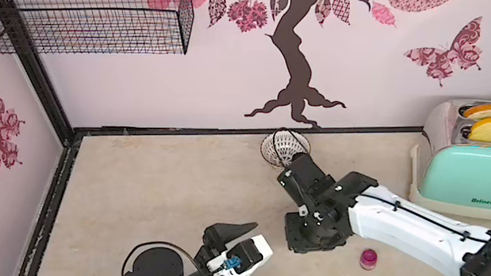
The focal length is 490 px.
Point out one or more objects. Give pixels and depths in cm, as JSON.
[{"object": "orange toast slice back", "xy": [480, 110], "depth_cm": 97.8}]
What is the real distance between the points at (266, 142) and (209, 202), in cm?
19.1
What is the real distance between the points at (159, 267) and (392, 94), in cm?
83.7
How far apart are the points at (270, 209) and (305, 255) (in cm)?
13.1
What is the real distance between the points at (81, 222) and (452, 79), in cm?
90.5
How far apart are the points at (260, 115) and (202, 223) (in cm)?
32.7
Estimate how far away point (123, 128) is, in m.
1.248
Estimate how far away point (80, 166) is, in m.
1.184
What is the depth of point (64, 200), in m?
1.119
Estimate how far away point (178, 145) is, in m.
1.215
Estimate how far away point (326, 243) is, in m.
0.810
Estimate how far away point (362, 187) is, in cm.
68.0
